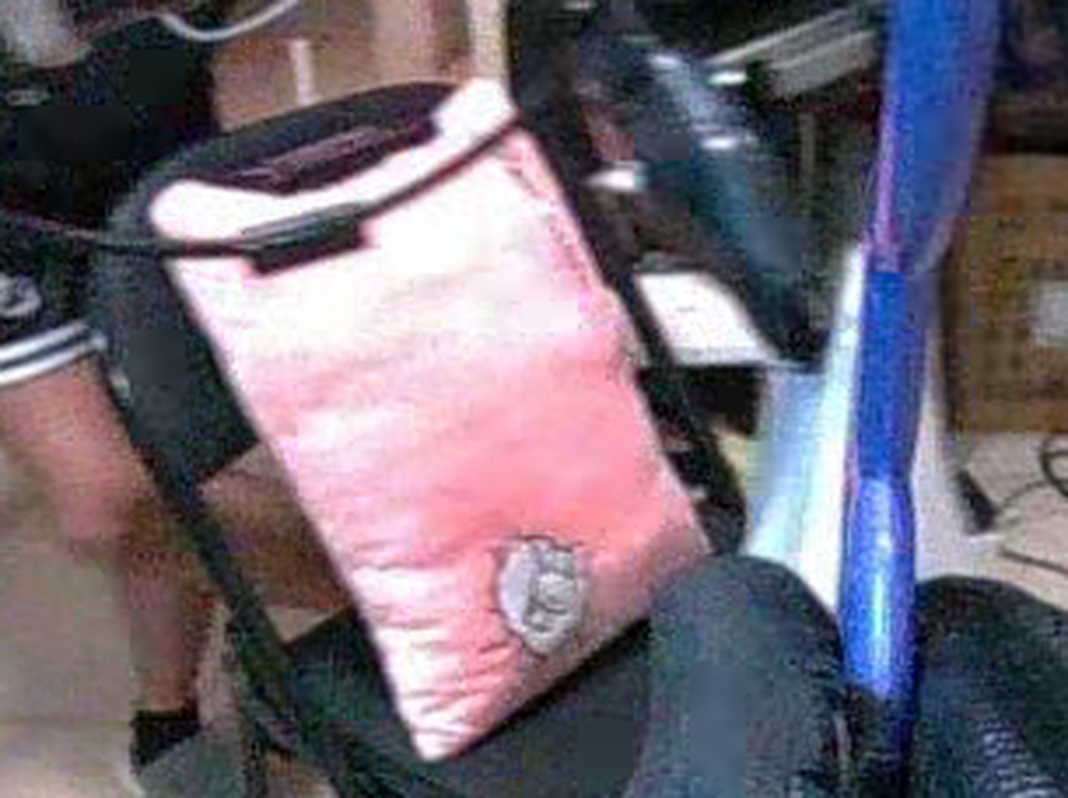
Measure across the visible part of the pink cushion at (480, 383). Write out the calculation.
Real size ≈ 23.6 cm
Endpoints: (291, 481), (621, 311)
Size in the image = √((621 − 291)² + (481 − 311)²) = 371 px
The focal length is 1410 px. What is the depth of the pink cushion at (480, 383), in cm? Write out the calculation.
Depth = focal length × real size ÷ size in the image = 1410 × 23.6 ÷ 371 = 89.7 cm
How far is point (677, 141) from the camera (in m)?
0.197
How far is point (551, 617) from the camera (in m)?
0.907
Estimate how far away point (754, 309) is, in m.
0.185
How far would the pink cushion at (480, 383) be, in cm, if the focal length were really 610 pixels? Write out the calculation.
Depth = focal length × real size ÷ size in the image = 610 × 23.6 ÷ 371 = 38.8 cm
